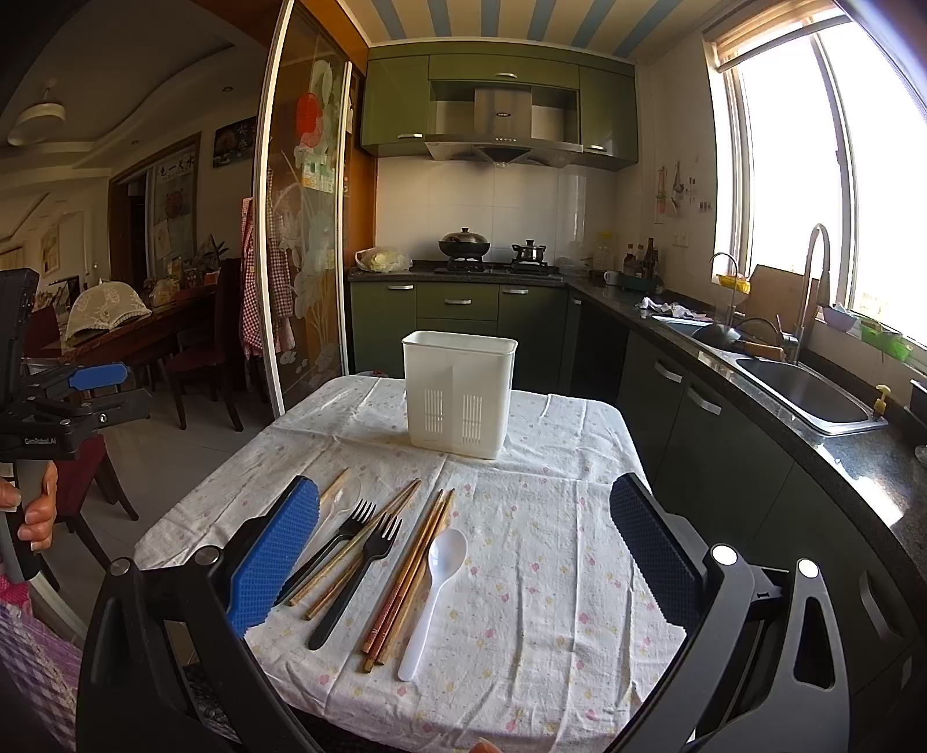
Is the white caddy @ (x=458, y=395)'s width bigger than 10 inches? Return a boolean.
False
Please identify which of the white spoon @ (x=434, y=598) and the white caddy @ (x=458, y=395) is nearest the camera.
The white spoon
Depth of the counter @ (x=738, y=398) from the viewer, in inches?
Approx. 21.0 inches
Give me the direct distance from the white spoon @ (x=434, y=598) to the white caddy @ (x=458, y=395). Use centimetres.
Approx. 25.6 centimetres
